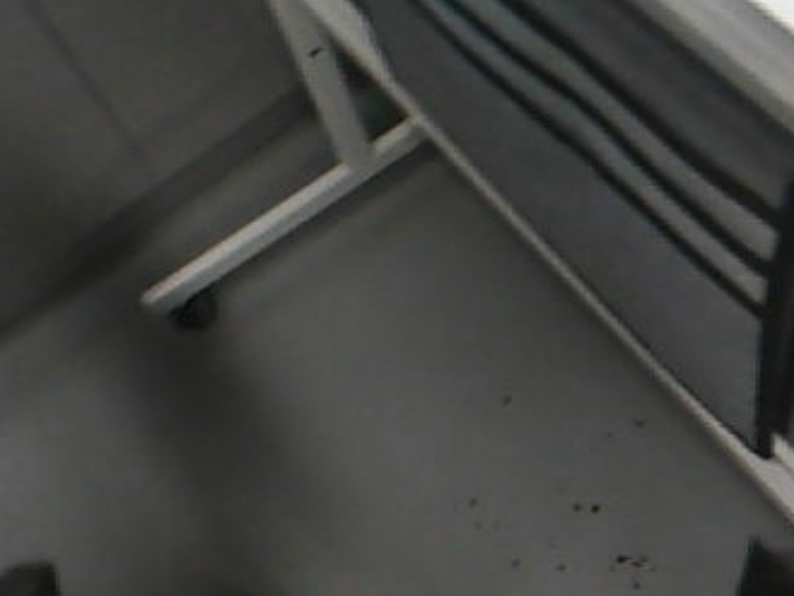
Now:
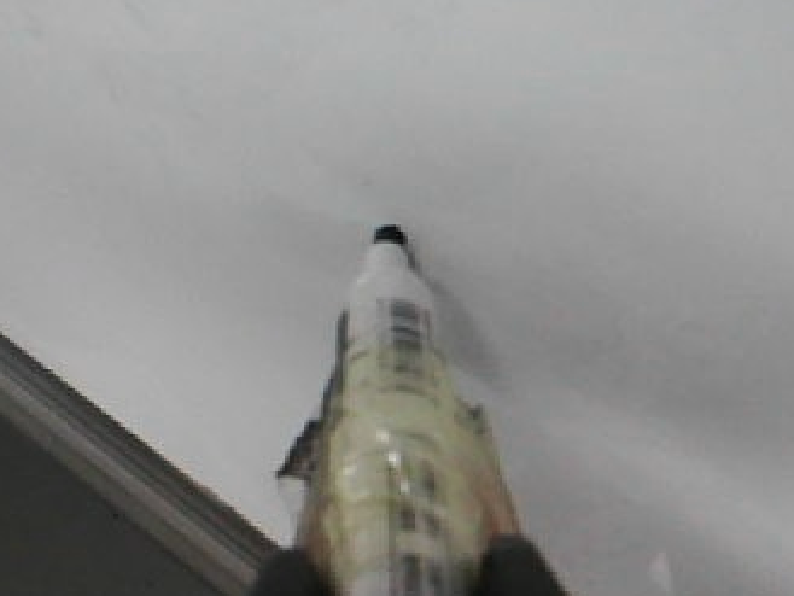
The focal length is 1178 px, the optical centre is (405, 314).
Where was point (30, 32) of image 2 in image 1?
out of view
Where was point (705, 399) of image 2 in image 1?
out of view
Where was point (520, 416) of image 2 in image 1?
out of view
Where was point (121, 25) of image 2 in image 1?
out of view
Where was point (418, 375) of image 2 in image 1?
out of view
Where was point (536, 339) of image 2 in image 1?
out of view
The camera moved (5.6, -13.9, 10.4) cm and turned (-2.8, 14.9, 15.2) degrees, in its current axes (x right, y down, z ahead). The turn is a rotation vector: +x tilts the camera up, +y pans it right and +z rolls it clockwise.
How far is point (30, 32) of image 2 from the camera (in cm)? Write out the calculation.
In image 1: out of view, so can't triangulate
Estimated depth: about 20.7 cm
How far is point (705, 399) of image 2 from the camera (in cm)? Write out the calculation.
In image 1: out of view, so can't triangulate
Estimated depth: about 16.3 cm
